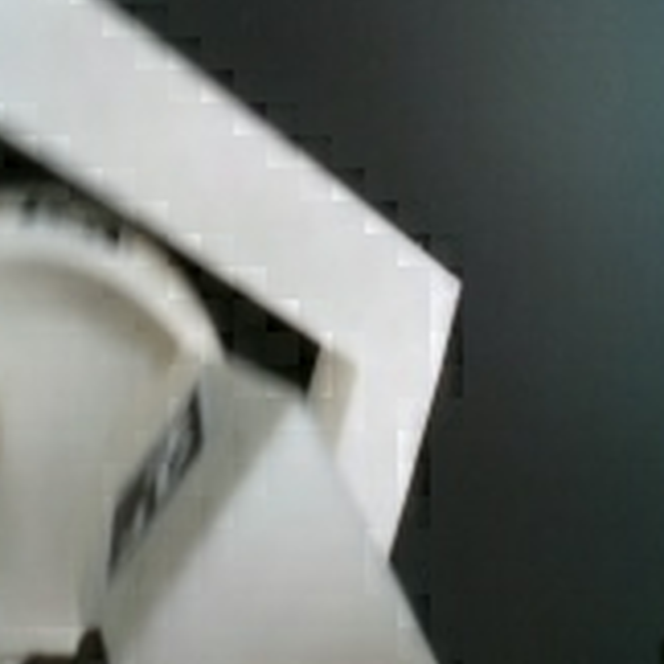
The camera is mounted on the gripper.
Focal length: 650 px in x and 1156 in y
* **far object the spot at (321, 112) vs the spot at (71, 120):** the spot at (321, 112)
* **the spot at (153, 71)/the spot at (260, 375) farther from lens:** the spot at (260, 375)
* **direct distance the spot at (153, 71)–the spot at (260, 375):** 0.059 m
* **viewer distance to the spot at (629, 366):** 0.208 m
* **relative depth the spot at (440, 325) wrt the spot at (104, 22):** 0.029 m
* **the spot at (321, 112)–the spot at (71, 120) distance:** 0.065 m
